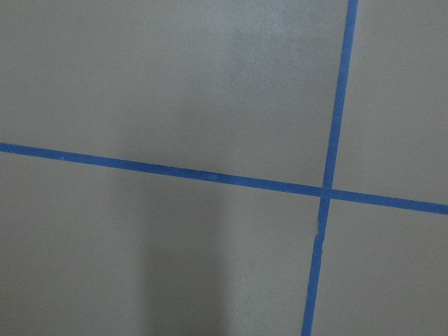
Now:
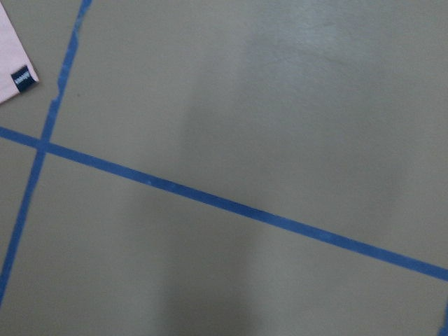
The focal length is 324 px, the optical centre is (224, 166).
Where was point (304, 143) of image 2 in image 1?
[177, 98]
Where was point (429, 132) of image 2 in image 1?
[274, 73]
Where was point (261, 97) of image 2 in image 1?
[136, 67]
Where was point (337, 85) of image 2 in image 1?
[195, 46]
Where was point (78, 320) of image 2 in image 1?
[15, 279]
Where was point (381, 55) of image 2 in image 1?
[227, 17]
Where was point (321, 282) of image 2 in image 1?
[209, 210]
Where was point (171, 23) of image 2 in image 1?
[53, 17]
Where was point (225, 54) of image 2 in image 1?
[102, 36]
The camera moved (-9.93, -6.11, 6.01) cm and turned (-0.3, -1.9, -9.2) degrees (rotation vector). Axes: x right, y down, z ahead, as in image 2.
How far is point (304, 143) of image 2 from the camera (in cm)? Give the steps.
Match in image 1: (177, 98)
Lens distortion: small
Without the rotation = (177, 98) rotated by (0.3, 1.9, 9.2) degrees = (199, 91)
Shift in x = 199 - 304 = -105 px
Pixels from centre = 199 - 224 = -25 px
Depth = (focal length · move right - pixels from centre · move ahead) / shift = (324 · (-9.93) - (-25) · 6.01) / (-105) = (-3217.32 - (-150.25)) / (-105) = -3067.07 / (-105) = 29.2 cm
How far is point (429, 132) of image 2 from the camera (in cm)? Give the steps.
Match in image 1: (274, 73)
Lens distortion: small
Without the rotation = (274, 73) rotated by (0.3, 1.9, 9.2) degrees = (300, 81)
Shift in x = 300 - 429 = -129 px
Pixels from centre = 300 - 224 = 76 px
Depth = (focal length · move right - pixels from centre · move ahead) / shift = (324 · (-9.93) - 76 · 6.01) / (-129) = (-3217.32 - 456.76) / (-129) = -3674.08 / (-129) = 28.5 cm
